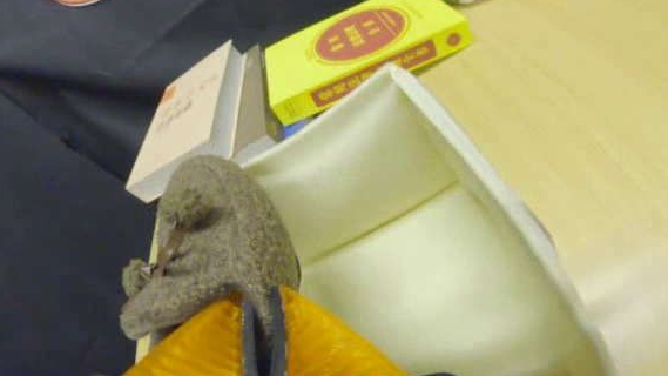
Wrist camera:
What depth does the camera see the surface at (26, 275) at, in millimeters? 596 millimeters
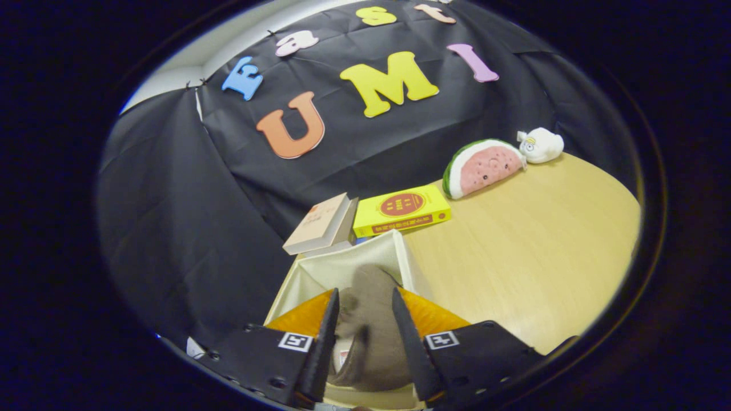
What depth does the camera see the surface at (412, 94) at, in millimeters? 613 millimeters
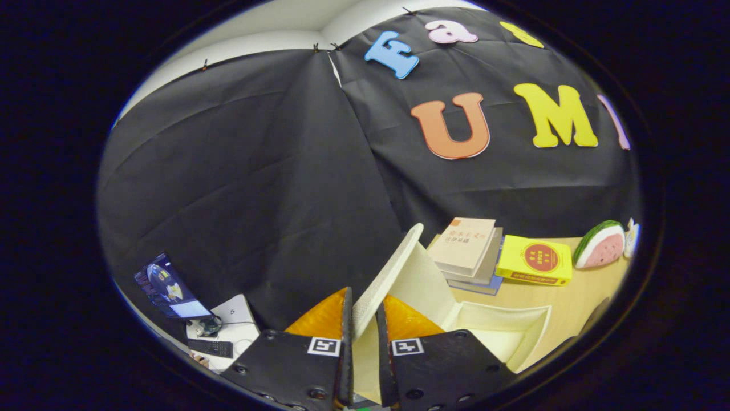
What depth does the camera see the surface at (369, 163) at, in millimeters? 890 millimeters
